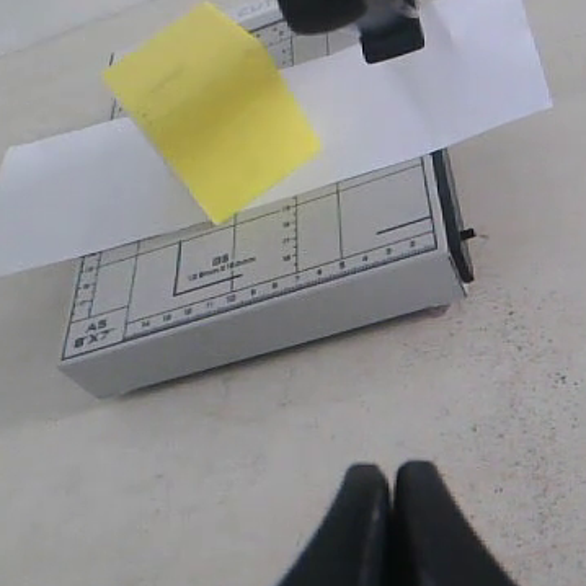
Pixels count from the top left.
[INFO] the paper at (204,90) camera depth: 33.2 cm
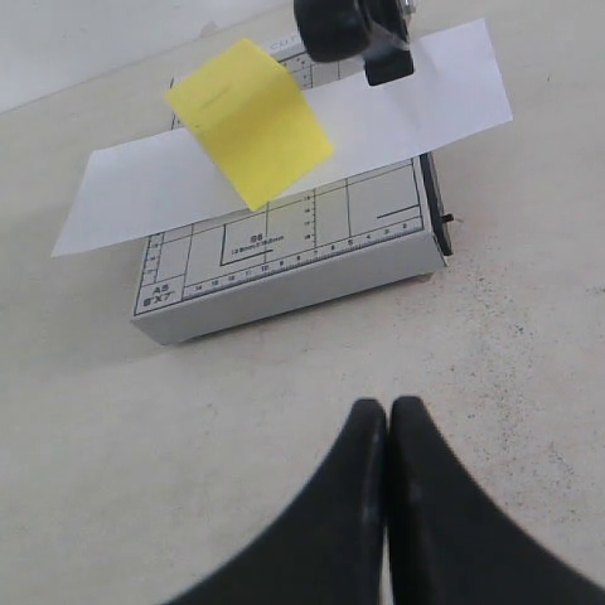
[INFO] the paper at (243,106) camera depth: 33.1 cm
